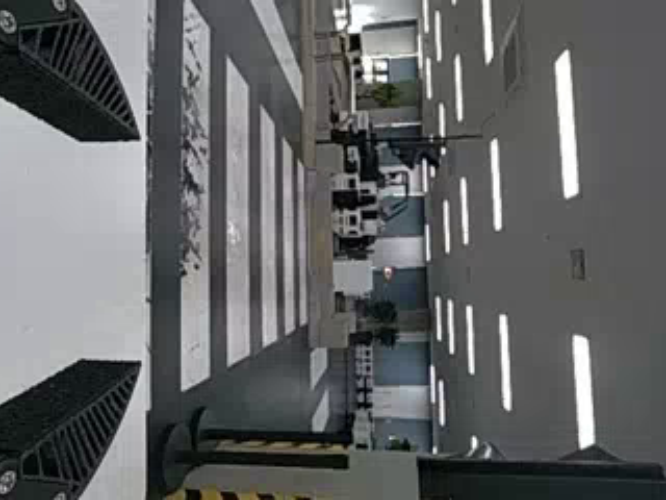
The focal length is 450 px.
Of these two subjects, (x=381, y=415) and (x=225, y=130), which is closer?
(x=225, y=130)

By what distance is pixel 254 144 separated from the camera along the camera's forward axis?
3.907 meters

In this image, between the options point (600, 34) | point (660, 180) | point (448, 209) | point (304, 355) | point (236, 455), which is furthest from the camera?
point (448, 209)

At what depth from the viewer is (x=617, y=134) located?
3245mm

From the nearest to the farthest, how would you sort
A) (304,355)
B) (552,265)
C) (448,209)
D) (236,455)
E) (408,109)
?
1. (236,455)
2. (552,265)
3. (304,355)
4. (448,209)
5. (408,109)

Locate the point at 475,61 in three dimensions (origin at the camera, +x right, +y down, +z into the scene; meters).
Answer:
(2.261, -3.018, 7.378)

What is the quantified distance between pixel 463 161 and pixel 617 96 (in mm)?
5544

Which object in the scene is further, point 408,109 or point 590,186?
point 408,109

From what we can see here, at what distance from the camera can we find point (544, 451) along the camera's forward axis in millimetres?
4768

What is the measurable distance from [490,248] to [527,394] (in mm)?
2312

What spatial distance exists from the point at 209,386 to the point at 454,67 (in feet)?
27.120

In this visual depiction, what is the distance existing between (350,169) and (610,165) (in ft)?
20.472

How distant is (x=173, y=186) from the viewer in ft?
7.650

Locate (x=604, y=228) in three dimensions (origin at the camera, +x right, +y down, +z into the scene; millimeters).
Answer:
(1989, -162, 3470)

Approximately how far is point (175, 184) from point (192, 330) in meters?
0.827

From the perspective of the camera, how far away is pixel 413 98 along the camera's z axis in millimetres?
12310

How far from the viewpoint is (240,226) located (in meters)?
3.433

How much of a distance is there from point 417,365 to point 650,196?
11.015 meters

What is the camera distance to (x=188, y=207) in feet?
8.221

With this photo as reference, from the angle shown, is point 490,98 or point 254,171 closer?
point 254,171

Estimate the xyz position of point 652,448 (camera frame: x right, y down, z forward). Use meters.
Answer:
(1.953, 1.223, 2.922)

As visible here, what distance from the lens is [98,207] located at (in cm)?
50.6

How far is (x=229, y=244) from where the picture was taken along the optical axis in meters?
3.197
